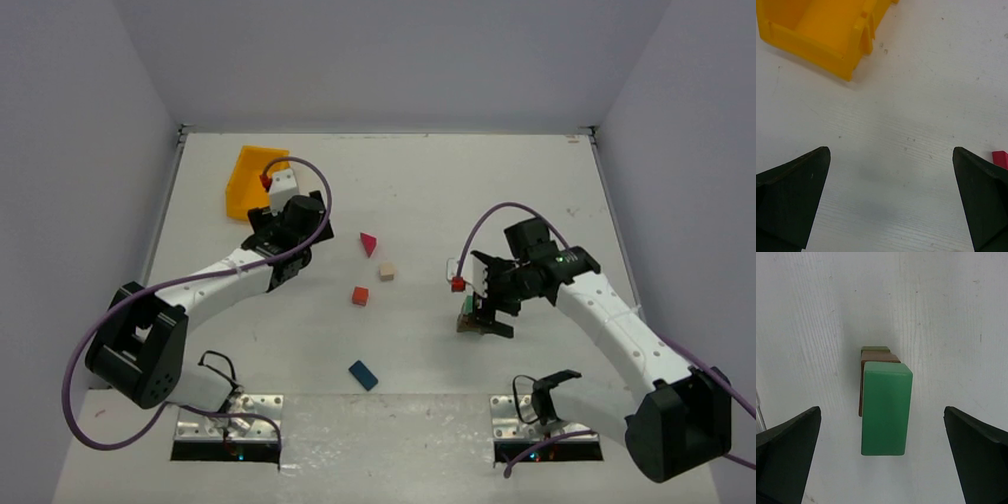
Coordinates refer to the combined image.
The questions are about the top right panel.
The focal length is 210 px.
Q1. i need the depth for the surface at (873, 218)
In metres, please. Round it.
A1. about 0.25 m

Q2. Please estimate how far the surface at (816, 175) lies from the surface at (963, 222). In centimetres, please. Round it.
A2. about 21 cm

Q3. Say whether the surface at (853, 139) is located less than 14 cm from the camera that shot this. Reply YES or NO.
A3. NO

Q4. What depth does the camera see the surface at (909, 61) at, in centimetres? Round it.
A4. about 28 cm

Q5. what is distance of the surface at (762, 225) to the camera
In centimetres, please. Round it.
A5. about 8 cm

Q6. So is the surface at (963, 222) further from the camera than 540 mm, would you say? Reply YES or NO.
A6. NO

